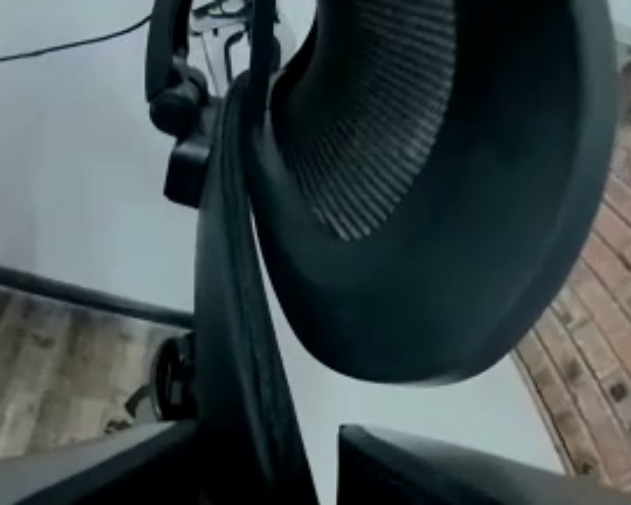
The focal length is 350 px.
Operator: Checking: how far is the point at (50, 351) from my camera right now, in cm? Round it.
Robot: 91 centimetres.
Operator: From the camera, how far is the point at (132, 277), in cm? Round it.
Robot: 105 centimetres.
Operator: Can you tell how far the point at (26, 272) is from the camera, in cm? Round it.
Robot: 94 centimetres.
